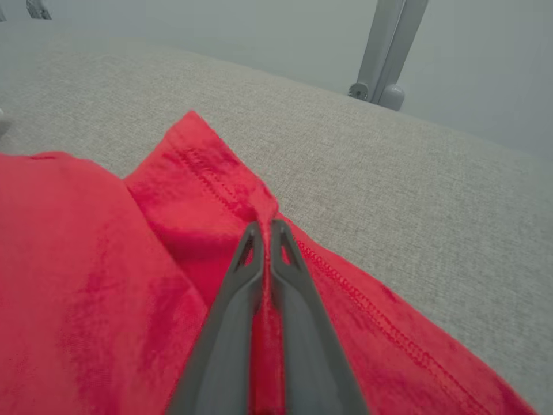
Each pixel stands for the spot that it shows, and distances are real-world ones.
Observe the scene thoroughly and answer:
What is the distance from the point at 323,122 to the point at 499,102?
0.399m

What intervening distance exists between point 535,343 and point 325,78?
0.522m

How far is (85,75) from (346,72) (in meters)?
0.430

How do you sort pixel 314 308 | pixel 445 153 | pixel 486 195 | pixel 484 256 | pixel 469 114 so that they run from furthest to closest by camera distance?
pixel 469 114 > pixel 445 153 > pixel 486 195 > pixel 484 256 > pixel 314 308

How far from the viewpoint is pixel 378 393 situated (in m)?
0.108

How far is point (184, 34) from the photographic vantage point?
0.626 metres

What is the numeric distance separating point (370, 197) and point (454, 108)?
17.08 inches

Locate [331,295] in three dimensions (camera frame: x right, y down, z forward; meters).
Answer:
(0.024, 0.040, 0.130)

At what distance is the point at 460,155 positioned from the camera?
225 mm

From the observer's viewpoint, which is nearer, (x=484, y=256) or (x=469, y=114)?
(x=484, y=256)

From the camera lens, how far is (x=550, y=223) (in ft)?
0.600

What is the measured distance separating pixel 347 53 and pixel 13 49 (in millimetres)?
482

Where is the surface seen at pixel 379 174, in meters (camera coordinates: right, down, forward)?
(0.069, -0.022, 0.196)

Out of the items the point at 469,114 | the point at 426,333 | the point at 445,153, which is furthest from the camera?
the point at 469,114

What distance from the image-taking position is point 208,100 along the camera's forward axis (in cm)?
23.9

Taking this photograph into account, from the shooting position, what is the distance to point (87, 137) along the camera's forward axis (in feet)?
0.647

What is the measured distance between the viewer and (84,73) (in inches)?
10.20

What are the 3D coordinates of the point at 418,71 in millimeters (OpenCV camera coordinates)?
(236, -227, 487)

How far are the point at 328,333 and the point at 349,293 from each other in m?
0.072

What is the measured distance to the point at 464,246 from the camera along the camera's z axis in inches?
6.45

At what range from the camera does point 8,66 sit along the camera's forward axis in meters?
0.264

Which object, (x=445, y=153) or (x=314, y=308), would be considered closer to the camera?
(x=314, y=308)
